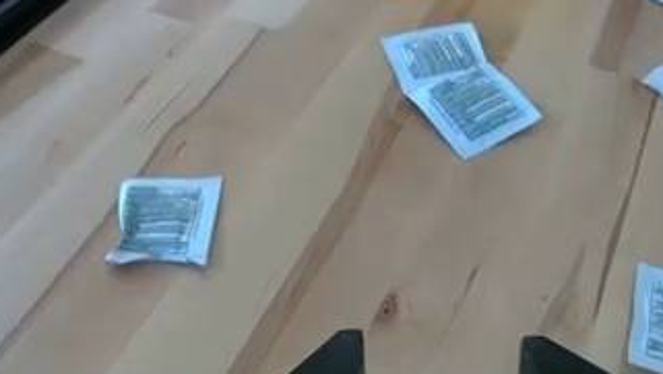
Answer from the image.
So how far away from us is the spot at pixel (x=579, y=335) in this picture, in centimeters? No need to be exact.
27 centimeters.
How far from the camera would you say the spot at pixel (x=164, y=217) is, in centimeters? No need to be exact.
32 centimeters.
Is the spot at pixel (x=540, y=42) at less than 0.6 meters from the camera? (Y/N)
Y.
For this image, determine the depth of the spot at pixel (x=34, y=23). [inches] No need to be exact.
17 inches.
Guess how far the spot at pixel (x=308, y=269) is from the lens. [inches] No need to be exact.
12 inches.
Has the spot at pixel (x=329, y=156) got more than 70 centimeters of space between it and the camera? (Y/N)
N.
